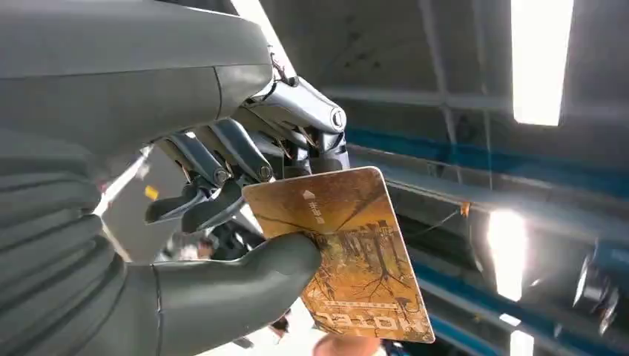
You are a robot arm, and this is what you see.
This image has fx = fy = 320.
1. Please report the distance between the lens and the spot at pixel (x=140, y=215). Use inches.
23.7 inches
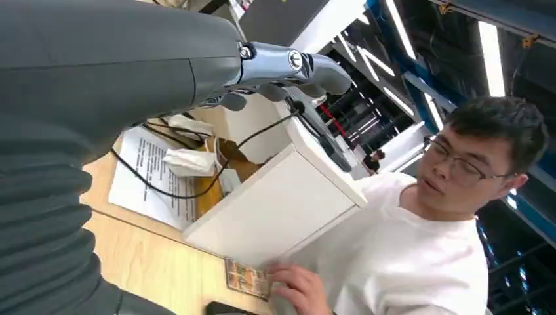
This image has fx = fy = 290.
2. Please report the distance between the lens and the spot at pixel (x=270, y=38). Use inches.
19.4 inches
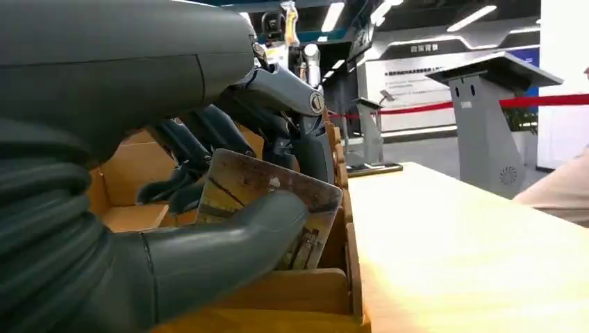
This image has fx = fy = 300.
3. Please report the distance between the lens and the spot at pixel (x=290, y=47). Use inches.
83.4 inches
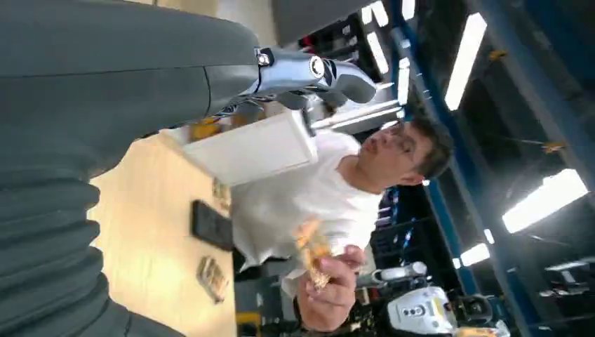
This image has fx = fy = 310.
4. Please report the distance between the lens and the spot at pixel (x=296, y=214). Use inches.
34.2 inches
